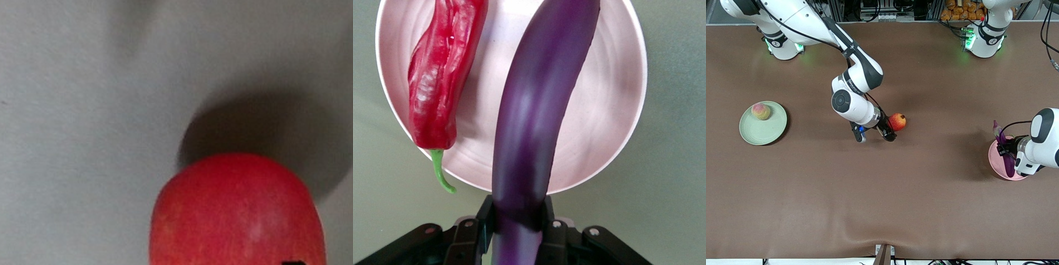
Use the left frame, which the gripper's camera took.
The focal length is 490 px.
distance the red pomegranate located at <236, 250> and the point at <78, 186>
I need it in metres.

0.104m.

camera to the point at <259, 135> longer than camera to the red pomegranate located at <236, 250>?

Yes.

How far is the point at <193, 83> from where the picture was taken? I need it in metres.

0.212m.

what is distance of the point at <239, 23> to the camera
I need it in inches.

7.6in.

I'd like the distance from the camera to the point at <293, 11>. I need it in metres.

0.191m.

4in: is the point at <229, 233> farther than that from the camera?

Yes.

